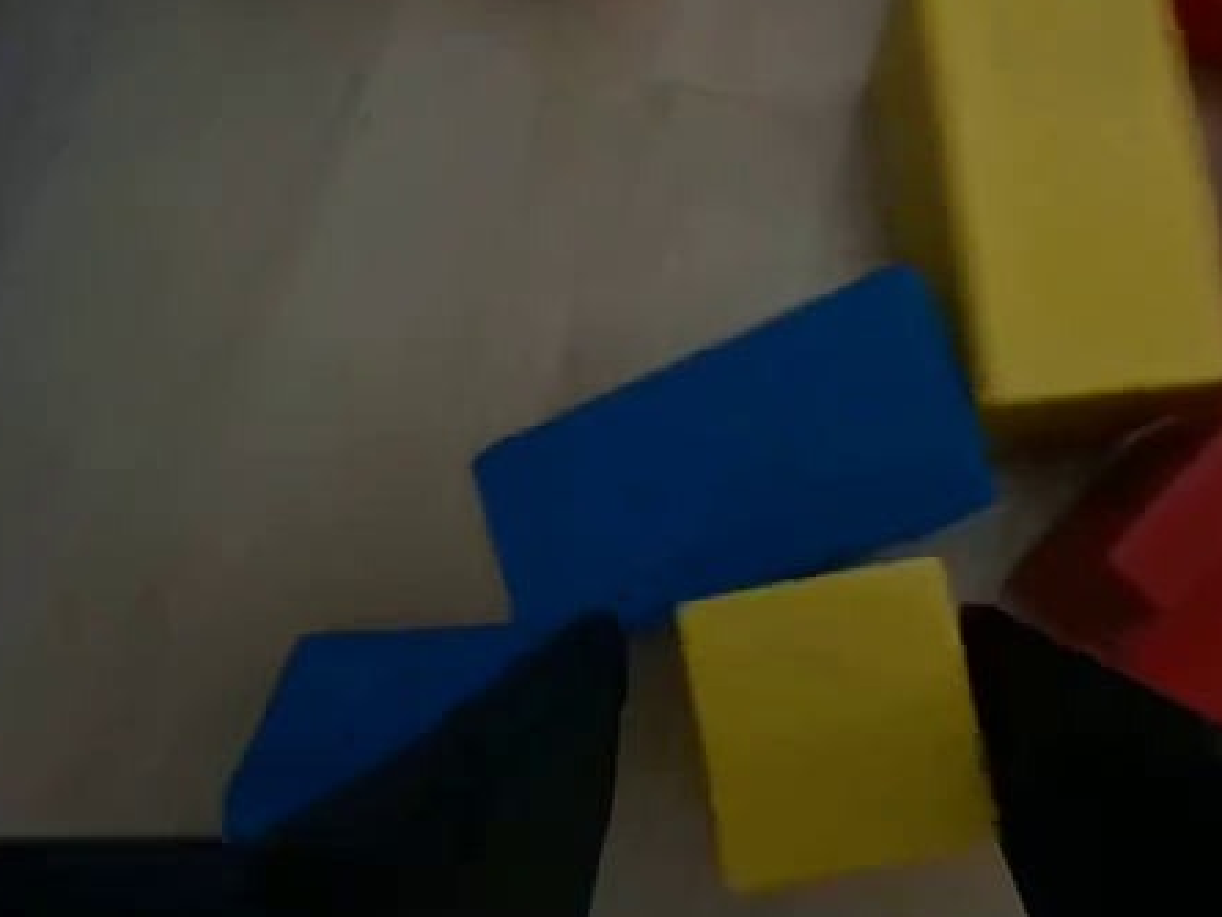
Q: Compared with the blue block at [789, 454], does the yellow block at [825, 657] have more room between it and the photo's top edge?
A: Yes
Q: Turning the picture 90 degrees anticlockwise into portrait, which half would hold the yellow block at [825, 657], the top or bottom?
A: Top
